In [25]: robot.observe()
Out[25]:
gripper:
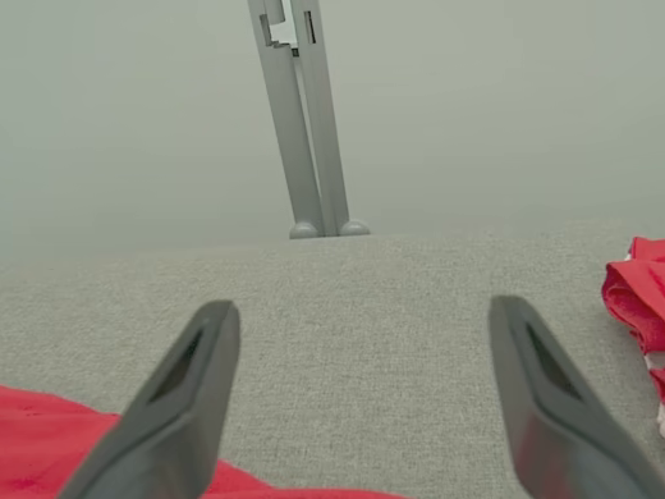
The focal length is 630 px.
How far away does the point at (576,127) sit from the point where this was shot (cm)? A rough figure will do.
73 centimeters
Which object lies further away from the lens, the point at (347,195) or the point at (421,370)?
the point at (347,195)
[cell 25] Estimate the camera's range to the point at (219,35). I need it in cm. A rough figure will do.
75 centimeters
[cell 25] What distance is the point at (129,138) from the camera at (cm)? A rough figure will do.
83 centimeters
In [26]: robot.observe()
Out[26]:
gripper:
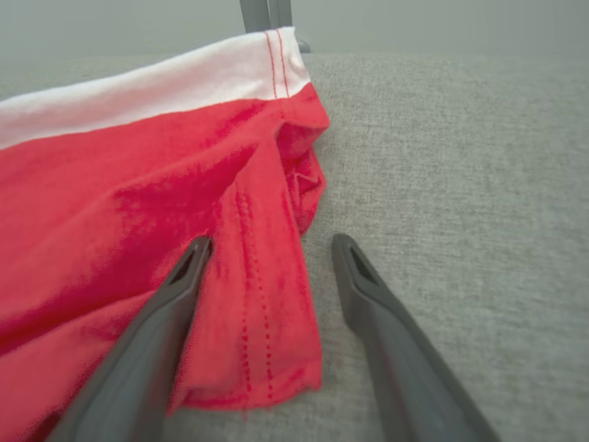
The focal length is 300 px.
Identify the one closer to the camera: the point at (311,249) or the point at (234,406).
the point at (234,406)
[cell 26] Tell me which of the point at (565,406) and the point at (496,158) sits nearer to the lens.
the point at (565,406)
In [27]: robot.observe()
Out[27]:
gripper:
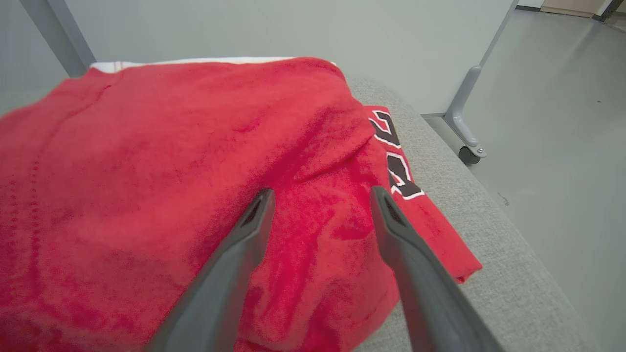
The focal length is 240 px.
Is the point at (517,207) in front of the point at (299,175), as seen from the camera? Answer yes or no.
no
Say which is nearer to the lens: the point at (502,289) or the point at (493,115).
the point at (502,289)
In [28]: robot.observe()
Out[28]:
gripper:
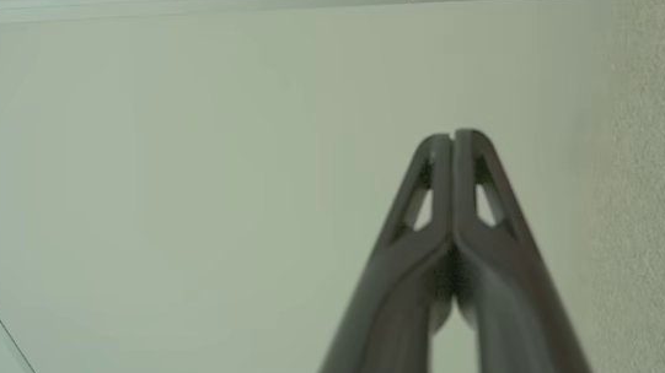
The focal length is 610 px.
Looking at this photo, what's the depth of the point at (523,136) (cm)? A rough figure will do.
84 centimeters
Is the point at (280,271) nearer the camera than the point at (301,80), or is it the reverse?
the point at (301,80)
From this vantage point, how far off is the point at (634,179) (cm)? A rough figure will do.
33 centimeters
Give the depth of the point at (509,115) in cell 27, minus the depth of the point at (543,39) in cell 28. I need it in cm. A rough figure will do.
25 centimeters
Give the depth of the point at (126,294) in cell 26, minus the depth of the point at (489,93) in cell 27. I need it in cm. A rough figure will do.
-99 centimeters
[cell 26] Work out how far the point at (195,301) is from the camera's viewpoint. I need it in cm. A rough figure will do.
8 centimeters
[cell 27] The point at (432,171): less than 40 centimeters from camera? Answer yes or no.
yes
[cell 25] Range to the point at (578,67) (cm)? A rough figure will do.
69 centimeters
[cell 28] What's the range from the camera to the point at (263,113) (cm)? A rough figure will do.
86 centimeters
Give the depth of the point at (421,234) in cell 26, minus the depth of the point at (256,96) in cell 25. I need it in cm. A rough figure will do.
-68 centimeters
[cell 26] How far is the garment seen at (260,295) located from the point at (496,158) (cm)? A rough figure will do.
10 centimeters
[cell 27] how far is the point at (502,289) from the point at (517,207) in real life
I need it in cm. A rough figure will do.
74 centimeters
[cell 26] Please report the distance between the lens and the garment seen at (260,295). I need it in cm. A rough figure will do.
8 centimeters
